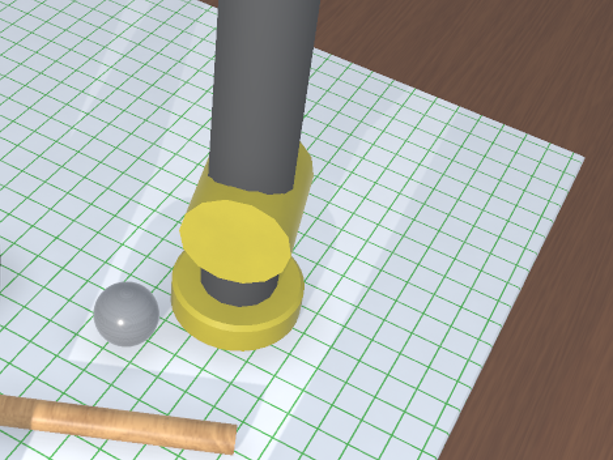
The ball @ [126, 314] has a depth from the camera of 81 cm.
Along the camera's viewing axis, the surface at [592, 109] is 224 cm out.
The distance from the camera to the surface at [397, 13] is 242 cm.
